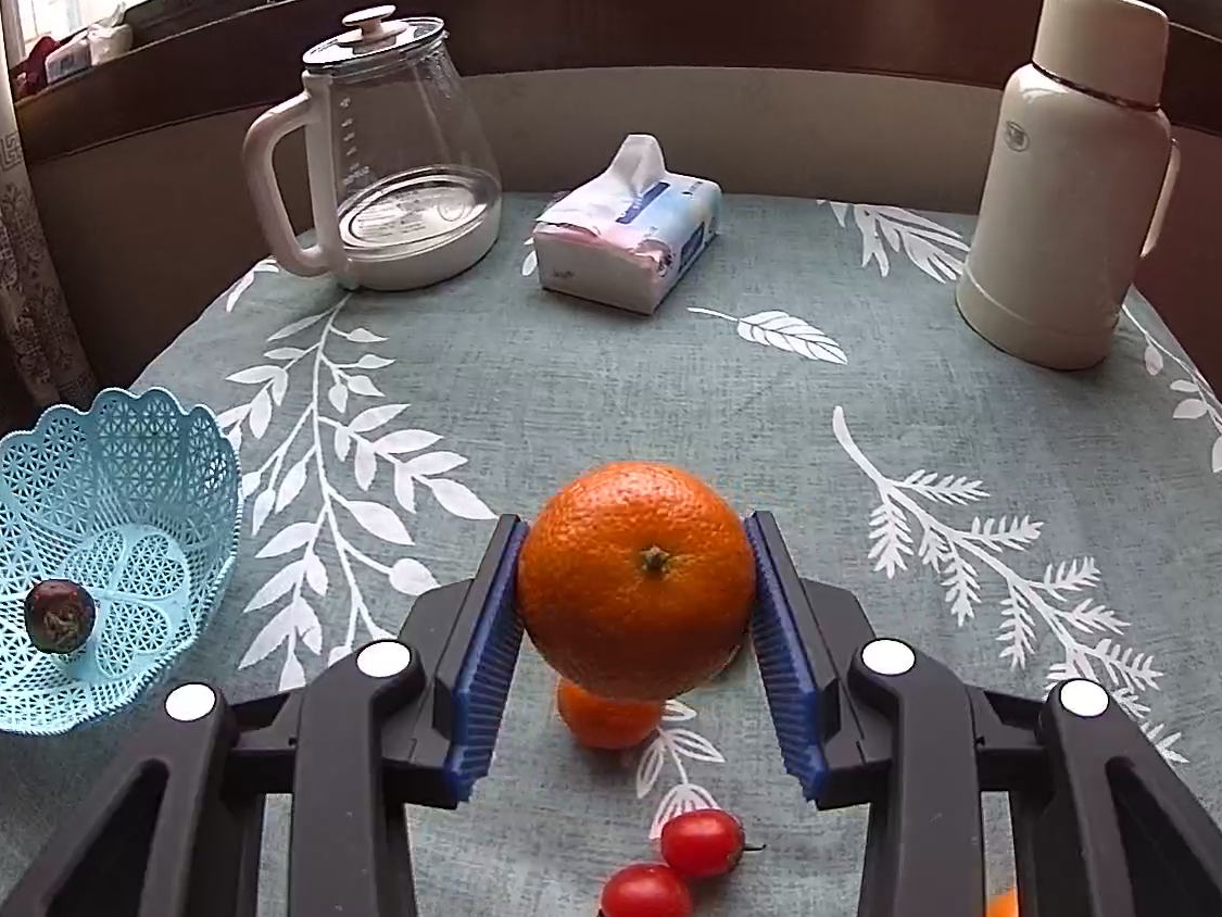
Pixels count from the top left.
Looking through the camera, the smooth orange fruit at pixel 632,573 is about 3.7 inches away.
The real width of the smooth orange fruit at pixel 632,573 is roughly 1.4 inches.
